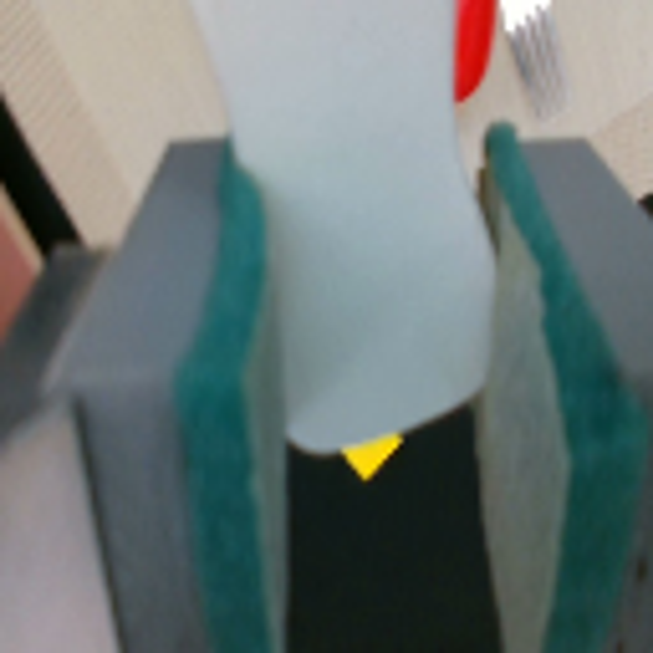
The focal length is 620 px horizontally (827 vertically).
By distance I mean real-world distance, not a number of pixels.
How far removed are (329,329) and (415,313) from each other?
1.1 centimetres

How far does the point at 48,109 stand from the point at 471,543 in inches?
14.38

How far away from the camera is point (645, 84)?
0.370 meters

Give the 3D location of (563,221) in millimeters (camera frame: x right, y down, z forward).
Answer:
(25, -9, 65)

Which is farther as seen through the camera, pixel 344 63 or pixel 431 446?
pixel 431 446

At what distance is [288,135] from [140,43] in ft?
1.080

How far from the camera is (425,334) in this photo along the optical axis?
0.249 feet

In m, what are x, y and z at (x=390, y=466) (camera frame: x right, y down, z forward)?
(0.047, 0.073, 0.452)

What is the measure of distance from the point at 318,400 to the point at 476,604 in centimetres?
45.3

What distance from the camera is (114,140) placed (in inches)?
14.96

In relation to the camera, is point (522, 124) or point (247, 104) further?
point (522, 124)

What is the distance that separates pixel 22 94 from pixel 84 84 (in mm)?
37

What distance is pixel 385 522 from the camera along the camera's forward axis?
46.7 centimetres

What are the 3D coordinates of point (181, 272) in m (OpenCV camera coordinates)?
(-0.014, -0.004, 0.059)

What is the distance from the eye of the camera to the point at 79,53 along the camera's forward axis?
14.31 inches

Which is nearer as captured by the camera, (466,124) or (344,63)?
(344,63)

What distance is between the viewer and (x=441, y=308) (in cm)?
7.5

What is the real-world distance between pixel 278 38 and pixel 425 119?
1.7 cm

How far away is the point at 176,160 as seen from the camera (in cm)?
7.7

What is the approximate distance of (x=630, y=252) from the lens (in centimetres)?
6.1

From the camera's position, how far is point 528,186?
0.229 feet
